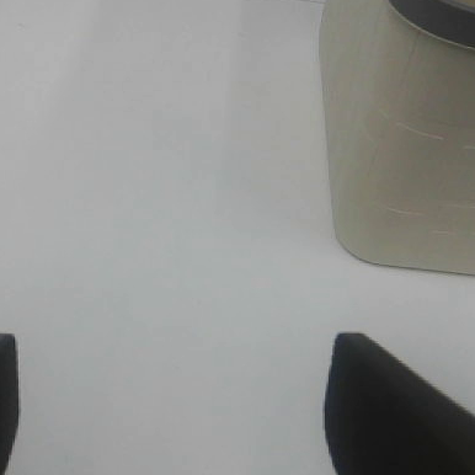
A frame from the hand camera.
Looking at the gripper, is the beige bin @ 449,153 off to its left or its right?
Right
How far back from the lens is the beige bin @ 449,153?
Roughly 35 centimetres
